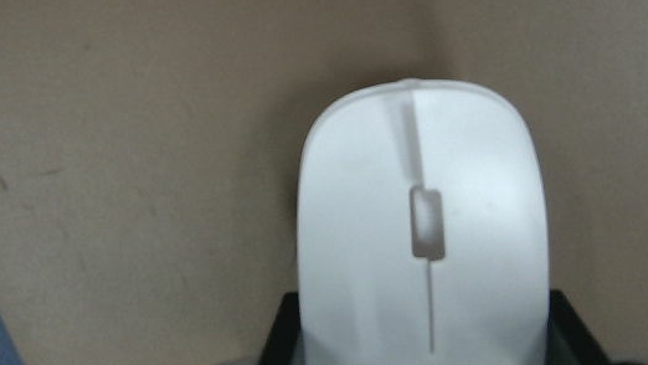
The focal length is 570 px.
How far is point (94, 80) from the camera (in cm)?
13.6
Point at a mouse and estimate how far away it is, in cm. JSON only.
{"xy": [421, 224], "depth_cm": 13.1}
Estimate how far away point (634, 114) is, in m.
0.151
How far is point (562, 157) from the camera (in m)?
0.152
